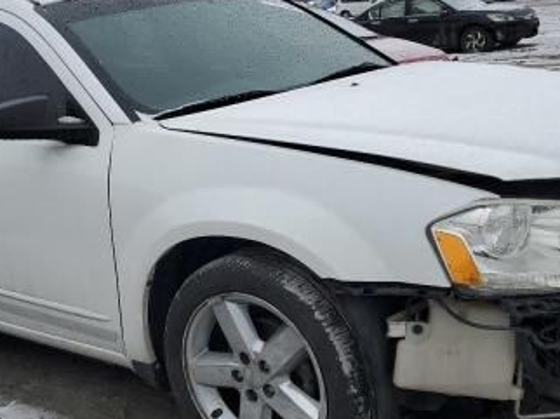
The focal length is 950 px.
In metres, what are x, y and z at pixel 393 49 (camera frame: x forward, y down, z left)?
(9.99, -1.64, -1.17)

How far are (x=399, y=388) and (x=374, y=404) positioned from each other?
87 mm

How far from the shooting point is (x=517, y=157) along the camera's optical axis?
2.52 m

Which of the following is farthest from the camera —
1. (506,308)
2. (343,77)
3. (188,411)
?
(343,77)

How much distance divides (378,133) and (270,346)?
2.31ft

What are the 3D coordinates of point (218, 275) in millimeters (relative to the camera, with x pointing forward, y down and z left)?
(2865, 200, 187)

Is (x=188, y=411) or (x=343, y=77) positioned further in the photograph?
(x=343, y=77)

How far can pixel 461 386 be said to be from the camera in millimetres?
2592

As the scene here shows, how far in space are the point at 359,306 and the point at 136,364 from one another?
960 millimetres

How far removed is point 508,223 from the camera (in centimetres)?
248

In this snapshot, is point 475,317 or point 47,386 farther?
point 47,386

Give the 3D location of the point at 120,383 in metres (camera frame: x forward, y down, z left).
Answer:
(3.86, 0.72, 0.66)

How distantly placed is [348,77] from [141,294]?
3.95 ft

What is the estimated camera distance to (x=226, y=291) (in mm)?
2851

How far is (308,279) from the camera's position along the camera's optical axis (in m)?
2.73

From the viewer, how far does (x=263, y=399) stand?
2893 mm

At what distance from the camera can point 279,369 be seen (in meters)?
2.82

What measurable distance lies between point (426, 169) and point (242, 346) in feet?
2.61

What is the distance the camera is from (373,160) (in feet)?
8.61

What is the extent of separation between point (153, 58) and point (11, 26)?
22.8 inches

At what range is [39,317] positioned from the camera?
3496mm

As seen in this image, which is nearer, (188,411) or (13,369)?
(188,411)

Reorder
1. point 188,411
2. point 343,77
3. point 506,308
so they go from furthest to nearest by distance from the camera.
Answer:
point 343,77, point 188,411, point 506,308
